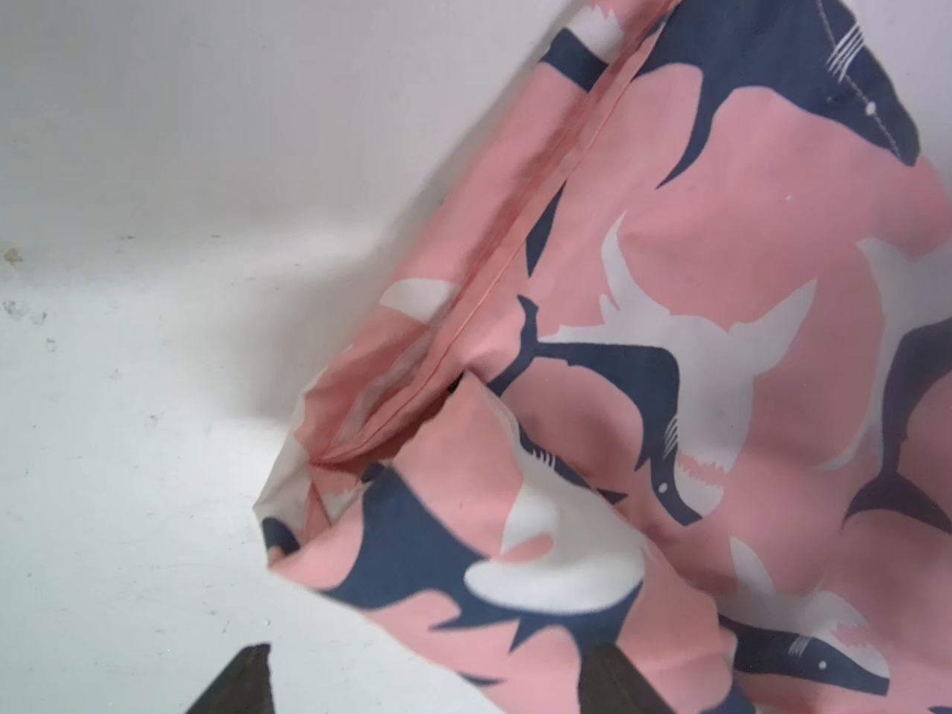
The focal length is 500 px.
**How far forward until the jaws are level with the pink cloth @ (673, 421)? Round it.**
approximately 11 centimeters

**Looking at the gripper, is the pink cloth off to its left or its right?**
right

